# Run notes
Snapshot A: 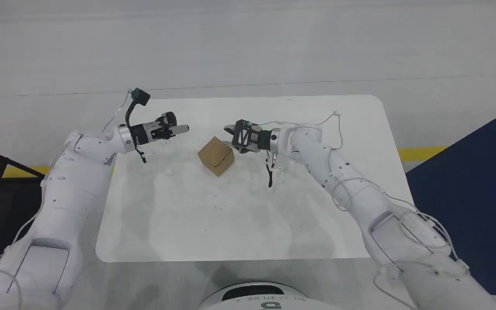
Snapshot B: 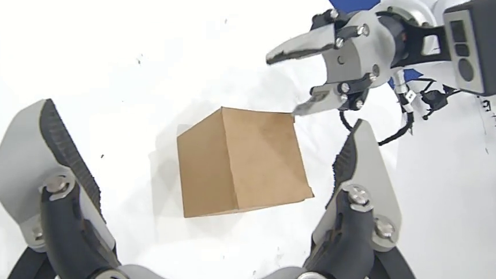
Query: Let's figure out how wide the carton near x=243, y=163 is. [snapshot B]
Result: 0.083 m
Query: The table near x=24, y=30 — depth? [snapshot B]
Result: 0.239 m
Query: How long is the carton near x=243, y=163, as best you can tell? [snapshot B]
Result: 0.117 m
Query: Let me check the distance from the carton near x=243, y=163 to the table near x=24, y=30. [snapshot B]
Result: 0.223 m
